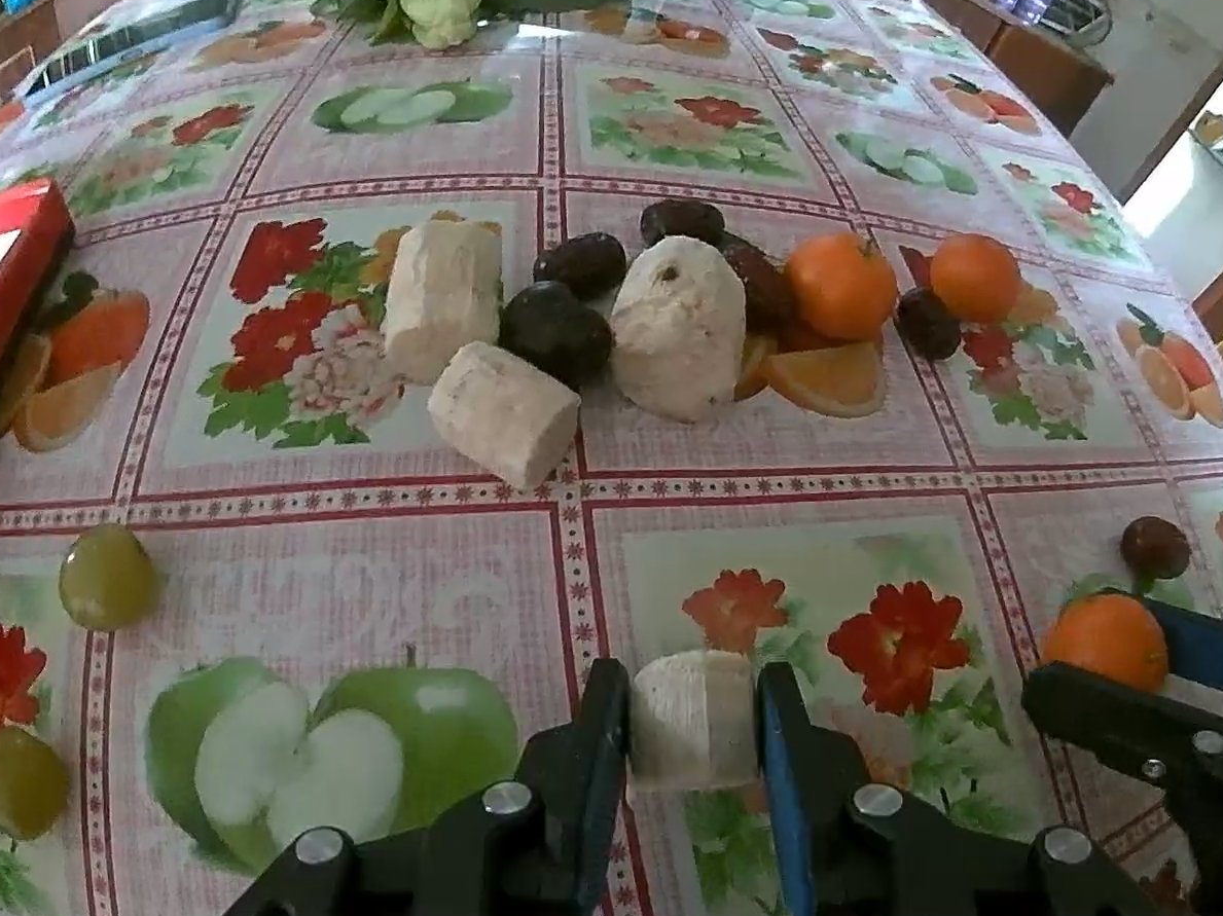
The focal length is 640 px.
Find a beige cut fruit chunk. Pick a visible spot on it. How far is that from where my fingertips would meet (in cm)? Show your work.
Where the fingertips would meet: at (692, 680), depth ≈ 13.1 cm
Beige cut fruit chunk: at (507, 416), depth ≈ 12.5 cm
Forward = object depth - fingertip depth = 12.5 - 13.1 = -0.6 cm
Right of the fingertips ≈ -3.8 cm
Down from the fingertips ≈ -5.5 cm
Distance = √(forward² + right² + down²) = √((-0.6)² + (-3.8)² + (-5.5)²) = 6.7 cm
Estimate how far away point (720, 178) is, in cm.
21.8
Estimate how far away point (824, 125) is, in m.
0.267
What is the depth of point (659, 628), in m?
0.136
